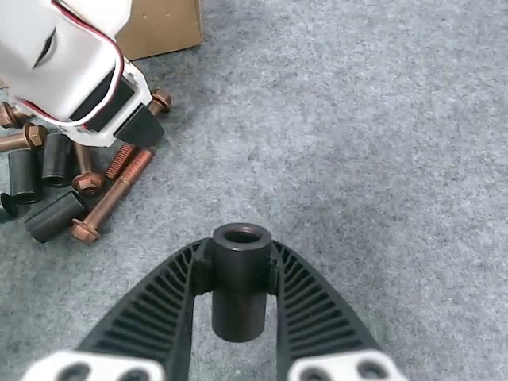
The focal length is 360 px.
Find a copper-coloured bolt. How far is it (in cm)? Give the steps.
Pixel: (83, 229)
Edges: (77, 237), (147, 165)
Size in the image = √((147 − 77)² + (237 − 165)²) = 100 px
Actual size ≈ 6.6 cm
Distance from the camera = focal length × actual size / size in the image = 360 × 6.6 / 100 = 23.8 cm
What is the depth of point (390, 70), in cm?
29.5
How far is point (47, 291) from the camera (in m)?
0.224
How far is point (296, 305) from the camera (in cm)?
9.7
